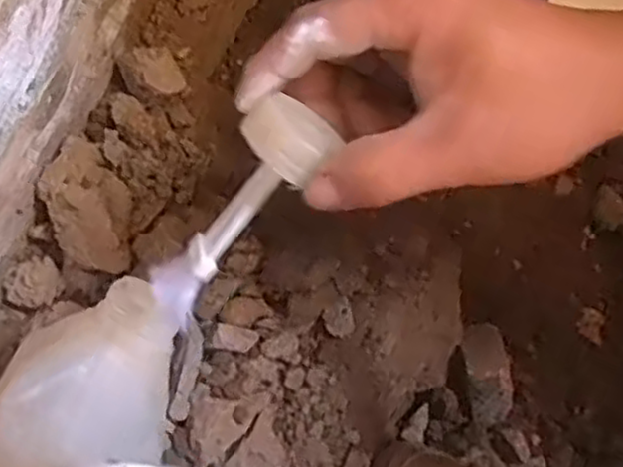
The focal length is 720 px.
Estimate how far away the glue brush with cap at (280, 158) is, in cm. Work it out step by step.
Edges: (312, 111), (153, 295)
Real size ≈ 10.3 cm
Size in the image = √((312 − 153)² + (295 − 111)²) = 243 px
Depth = focal length × real size ÷ size in the image = 720 × 10.3 ÷ 243 = 30.5 cm
